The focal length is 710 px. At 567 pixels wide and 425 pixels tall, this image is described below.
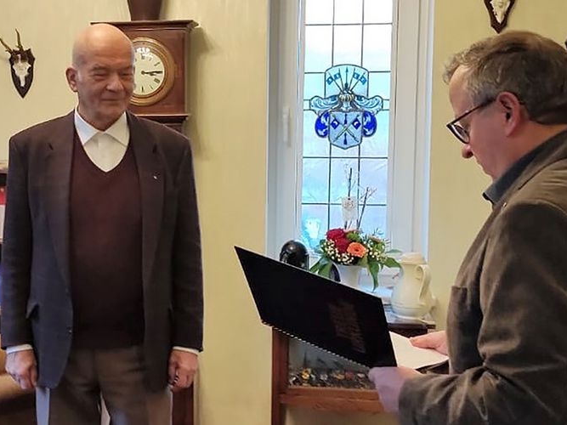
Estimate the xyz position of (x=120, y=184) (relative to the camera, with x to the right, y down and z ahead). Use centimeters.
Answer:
(-40, -7, 174)

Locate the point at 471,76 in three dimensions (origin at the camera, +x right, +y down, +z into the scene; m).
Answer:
(0.27, -0.20, 1.01)

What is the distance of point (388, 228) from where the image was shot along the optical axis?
2.90 meters

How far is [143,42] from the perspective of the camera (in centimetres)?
261

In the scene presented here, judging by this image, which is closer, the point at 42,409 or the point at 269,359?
the point at 42,409

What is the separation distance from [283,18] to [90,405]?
5.64ft

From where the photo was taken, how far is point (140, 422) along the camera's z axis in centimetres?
179

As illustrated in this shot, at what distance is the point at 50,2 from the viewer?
110 inches

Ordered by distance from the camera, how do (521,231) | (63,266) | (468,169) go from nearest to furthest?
1. (521,231)
2. (63,266)
3. (468,169)

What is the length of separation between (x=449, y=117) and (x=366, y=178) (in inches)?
17.8

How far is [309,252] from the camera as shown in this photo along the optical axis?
290 cm

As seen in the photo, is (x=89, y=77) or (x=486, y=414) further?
(x=89, y=77)

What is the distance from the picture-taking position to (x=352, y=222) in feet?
9.46

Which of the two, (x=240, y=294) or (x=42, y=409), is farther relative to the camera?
(x=240, y=294)

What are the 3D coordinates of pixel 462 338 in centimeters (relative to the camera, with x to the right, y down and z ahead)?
(26, 18, 101)

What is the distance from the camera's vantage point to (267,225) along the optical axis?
280 centimetres

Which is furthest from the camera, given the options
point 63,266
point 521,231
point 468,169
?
point 468,169

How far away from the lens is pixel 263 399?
2.82 m

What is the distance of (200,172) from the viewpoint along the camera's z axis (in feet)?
9.11

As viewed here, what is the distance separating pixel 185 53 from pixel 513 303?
199cm

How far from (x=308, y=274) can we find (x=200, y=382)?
177 centimetres

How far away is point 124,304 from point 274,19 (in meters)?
1.53

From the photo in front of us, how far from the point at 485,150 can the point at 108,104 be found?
104 centimetres
